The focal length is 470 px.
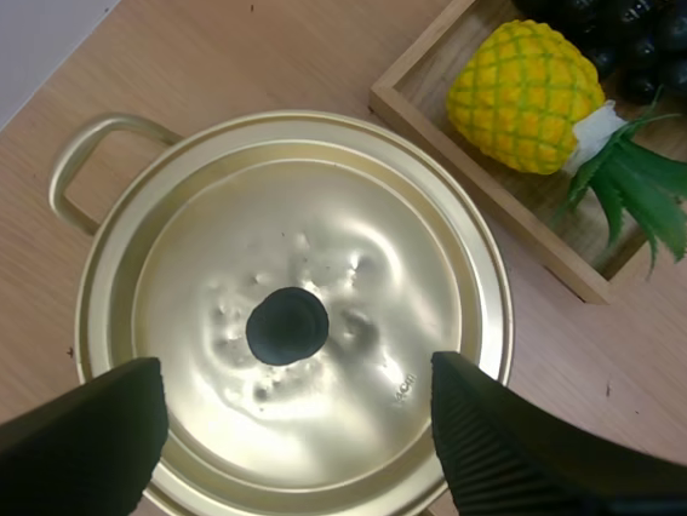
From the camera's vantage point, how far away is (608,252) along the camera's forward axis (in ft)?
0.797

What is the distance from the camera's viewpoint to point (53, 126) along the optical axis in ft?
0.880

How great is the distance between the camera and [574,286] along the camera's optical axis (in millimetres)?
243

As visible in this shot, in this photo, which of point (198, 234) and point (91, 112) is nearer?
point (198, 234)

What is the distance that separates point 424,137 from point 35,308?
0.232 meters

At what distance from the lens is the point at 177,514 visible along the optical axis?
0.180m

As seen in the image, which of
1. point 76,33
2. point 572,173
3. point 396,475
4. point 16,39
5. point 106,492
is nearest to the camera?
point 106,492

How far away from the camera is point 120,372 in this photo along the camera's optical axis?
104 mm

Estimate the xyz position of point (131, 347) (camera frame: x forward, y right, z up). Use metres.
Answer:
(0.190, -0.085, -0.036)

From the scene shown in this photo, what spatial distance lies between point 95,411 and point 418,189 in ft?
0.448

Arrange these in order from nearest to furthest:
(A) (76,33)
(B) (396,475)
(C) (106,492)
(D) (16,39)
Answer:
(C) (106,492) → (B) (396,475) → (D) (16,39) → (A) (76,33)

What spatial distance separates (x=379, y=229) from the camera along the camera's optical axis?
0.619 feet

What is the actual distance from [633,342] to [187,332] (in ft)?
0.743

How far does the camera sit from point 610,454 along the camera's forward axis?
6.3 cm

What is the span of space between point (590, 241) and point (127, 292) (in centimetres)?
22.4

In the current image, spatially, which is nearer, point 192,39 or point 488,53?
point 488,53

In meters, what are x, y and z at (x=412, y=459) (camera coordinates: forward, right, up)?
(0.181, 0.027, -0.079)

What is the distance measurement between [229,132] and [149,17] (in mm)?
134

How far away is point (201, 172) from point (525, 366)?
190 mm

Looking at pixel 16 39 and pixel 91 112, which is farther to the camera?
pixel 91 112

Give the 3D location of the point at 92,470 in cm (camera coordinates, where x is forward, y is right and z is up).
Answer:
(8.7, -4.7, -4.0)

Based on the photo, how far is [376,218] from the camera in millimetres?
189

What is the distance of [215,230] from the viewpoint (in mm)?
192
